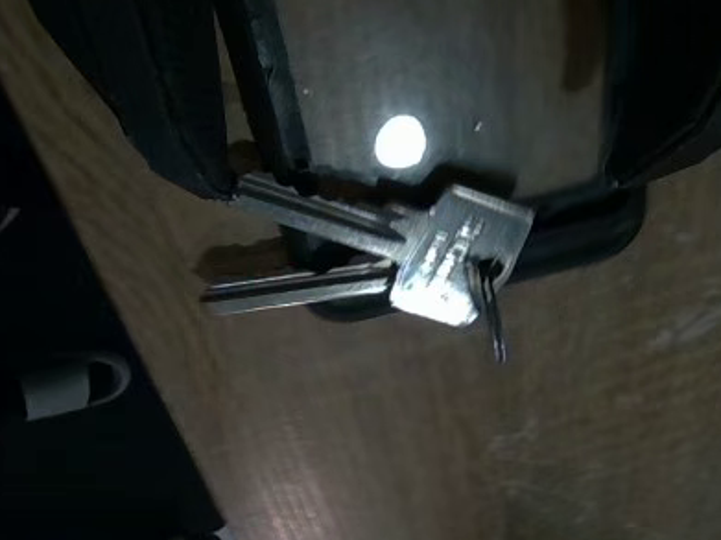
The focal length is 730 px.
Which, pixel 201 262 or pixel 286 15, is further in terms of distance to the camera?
pixel 201 262

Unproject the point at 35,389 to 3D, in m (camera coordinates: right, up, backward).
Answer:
(-0.490, -0.181, -1.094)

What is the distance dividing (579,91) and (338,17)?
1.77 inches

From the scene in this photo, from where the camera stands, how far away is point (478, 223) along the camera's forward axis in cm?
13.4

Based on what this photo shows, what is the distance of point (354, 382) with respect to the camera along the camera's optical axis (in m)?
0.164

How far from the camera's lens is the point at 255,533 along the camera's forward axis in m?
0.195

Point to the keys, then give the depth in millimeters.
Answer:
[390, 262], 137 millimeters

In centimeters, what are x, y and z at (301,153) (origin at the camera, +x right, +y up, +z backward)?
(-1.0, 2.0, -12.5)

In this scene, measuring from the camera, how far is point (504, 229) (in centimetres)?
13.6

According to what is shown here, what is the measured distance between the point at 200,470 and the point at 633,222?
0.114 m

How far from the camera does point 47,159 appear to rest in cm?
11.7

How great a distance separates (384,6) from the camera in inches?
4.38

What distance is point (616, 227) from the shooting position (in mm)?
145

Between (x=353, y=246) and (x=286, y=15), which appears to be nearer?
(x=286, y=15)

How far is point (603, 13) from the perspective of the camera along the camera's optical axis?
118 millimetres

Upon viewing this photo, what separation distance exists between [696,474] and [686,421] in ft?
0.097

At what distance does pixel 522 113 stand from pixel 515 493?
0.395 ft

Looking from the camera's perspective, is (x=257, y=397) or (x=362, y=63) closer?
(x=362, y=63)
